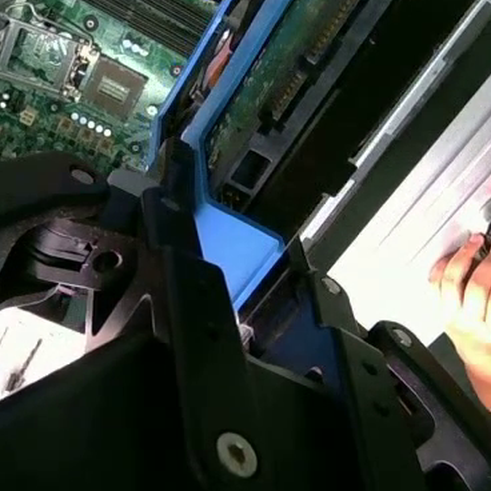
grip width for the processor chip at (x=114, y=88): 4.0 cm
